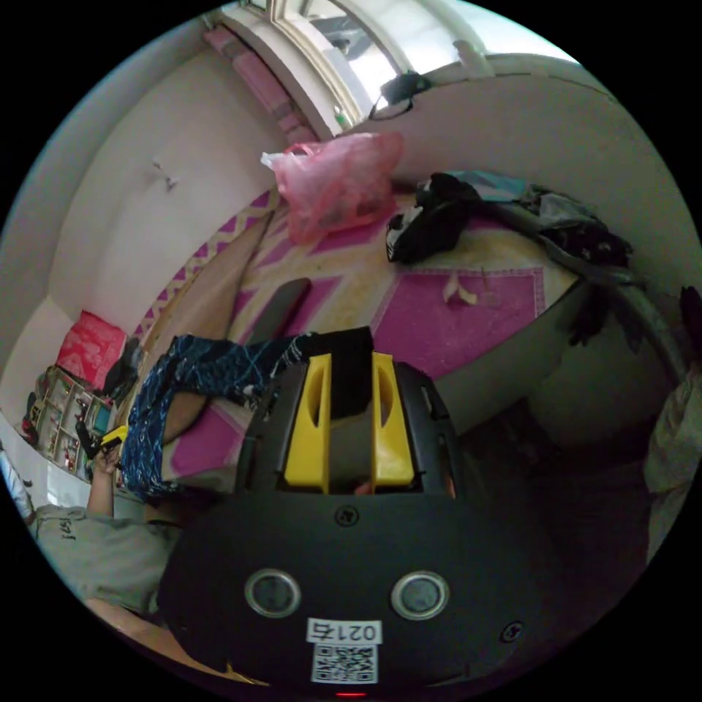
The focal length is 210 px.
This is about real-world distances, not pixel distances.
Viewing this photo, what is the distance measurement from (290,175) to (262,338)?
0.598m

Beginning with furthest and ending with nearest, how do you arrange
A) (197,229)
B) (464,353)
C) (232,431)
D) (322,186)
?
(197,229), (322,186), (232,431), (464,353)

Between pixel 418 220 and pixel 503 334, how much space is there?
0.726 feet

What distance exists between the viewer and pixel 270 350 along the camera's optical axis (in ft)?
1.059

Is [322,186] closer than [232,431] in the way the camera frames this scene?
No

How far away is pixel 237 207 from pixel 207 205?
0.384 meters

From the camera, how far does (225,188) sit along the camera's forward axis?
1644mm

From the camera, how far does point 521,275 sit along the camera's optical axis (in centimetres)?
21.0

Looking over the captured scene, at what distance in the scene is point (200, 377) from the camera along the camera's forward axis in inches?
16.41

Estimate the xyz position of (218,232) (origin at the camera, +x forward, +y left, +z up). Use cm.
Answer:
(198.4, 159.9, 152.6)

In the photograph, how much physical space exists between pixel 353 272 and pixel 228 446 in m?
0.407

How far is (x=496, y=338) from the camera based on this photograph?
194 millimetres

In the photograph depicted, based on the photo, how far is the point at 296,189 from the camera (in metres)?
0.564

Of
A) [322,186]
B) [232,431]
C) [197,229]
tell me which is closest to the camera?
[232,431]

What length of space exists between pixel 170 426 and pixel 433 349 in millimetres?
665

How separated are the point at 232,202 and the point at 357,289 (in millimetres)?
2602

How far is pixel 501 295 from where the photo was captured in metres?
0.216

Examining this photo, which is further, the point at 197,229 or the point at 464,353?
the point at 197,229

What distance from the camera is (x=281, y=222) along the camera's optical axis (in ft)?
3.734

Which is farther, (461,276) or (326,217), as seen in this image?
(326,217)

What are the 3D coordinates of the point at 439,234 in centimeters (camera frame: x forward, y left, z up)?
(28.9, -15.2, 20.3)

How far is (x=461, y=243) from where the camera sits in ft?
0.977

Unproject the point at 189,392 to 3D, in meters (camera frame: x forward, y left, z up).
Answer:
(0.456, 0.429, -0.096)
